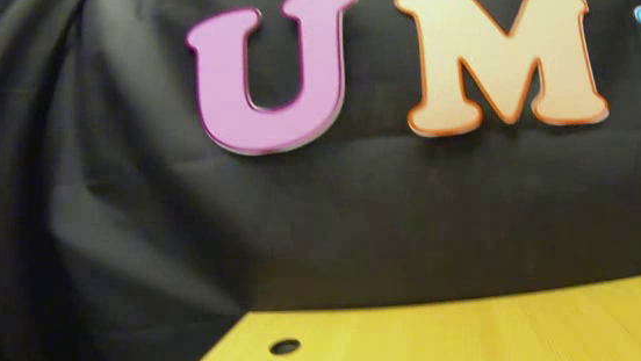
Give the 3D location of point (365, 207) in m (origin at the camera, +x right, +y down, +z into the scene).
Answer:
(0.074, 0.050, 0.610)

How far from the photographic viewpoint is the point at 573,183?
1.678 feet

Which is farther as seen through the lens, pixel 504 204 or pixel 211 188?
pixel 211 188

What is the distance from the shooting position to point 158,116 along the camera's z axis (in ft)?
2.21

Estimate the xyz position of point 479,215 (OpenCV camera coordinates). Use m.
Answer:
(0.258, 0.063, 0.565)

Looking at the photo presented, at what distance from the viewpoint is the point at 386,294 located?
2.055 ft

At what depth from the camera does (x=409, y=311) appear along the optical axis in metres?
0.59

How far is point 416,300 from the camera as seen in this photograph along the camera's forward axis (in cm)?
61.4

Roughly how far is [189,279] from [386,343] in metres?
0.41

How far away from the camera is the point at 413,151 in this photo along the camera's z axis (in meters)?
0.58

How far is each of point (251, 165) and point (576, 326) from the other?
605mm

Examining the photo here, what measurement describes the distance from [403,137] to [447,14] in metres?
0.25

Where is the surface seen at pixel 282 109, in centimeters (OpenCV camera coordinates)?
(-6.9, -13.3, 61.6)

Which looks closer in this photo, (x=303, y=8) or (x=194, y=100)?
(x=303, y=8)

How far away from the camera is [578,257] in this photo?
1.718 ft

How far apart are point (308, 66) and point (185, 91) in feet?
0.81

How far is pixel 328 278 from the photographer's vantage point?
0.65 m

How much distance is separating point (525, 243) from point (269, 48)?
59.1cm

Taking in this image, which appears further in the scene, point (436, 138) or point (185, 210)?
point (185, 210)

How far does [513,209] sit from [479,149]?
13.1cm

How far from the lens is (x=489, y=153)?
0.55 meters
